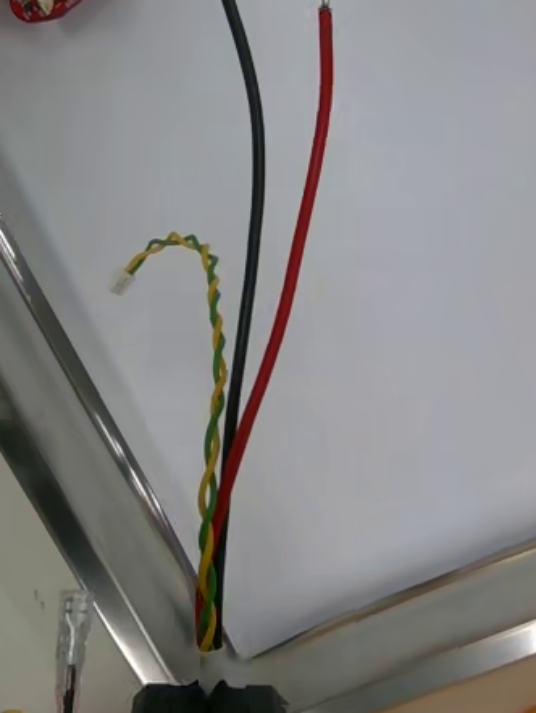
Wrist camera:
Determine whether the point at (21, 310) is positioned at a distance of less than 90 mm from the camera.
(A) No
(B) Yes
A
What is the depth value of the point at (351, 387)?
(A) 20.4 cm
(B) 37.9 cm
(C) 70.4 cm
A
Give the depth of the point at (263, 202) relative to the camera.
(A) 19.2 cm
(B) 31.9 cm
A
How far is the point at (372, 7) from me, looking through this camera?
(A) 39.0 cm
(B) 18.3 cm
B
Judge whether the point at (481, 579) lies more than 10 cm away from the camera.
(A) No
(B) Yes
B
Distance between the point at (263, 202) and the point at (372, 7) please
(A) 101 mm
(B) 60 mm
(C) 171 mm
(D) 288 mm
B
